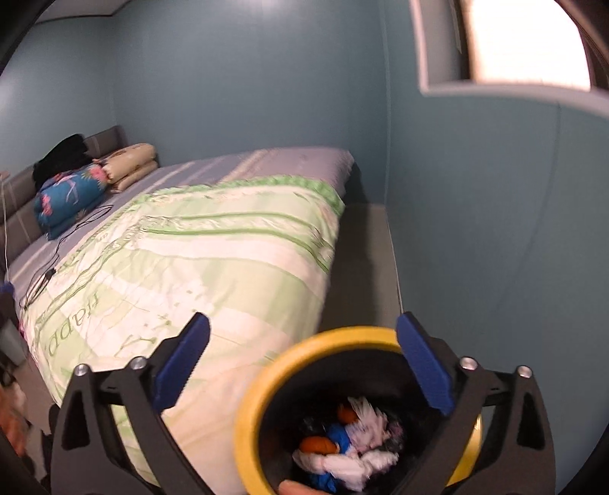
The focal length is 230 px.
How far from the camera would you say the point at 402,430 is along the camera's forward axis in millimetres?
276

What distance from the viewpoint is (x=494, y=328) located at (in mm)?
268

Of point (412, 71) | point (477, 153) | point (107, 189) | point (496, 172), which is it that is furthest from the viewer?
point (107, 189)

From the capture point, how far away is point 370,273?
3.830 feet

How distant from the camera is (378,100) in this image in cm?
130.6

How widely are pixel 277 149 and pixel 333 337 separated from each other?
1.611 meters

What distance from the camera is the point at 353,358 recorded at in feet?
0.912

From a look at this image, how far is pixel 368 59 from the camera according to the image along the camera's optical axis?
1144 millimetres

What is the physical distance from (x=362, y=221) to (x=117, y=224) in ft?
4.867

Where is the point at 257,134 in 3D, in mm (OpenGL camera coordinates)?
(-359, 863, -1626)

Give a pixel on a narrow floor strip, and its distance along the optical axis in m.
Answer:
(365,259), 1.268 m

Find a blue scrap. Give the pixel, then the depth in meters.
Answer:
(341, 438), 0.292 meters

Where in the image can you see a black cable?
[49,274]

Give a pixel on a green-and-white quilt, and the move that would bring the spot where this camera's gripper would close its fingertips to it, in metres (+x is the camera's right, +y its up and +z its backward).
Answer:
[213,267], offset (-0.189, -0.004, -0.330)

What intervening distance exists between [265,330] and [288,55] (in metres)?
1.718

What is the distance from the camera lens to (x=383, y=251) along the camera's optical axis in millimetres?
1313

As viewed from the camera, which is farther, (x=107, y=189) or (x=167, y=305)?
(x=107, y=189)

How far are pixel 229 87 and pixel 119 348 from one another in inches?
71.79

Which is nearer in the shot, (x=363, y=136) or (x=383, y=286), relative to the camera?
(x=383, y=286)

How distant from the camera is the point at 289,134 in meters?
1.588

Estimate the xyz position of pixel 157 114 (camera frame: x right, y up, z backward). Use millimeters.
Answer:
(-1379, 1244, -1610)

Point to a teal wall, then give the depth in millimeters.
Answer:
[495, 229], 297 millimeters
